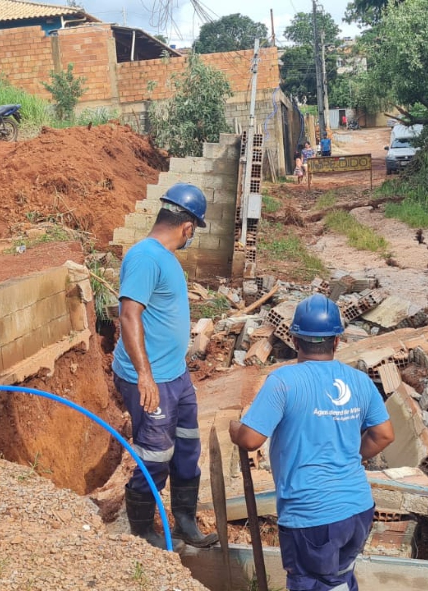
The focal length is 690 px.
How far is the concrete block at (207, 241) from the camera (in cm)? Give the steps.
Edges: (198, 240), (220, 242)
True size ≈ 35.6 cm
Size in pixels = √((220 − 198)² + (242 − 240)²) = 22 px
Distance = focal length × true size / size in pixels = 690 × 35.6 / 22 = 1116.5 cm
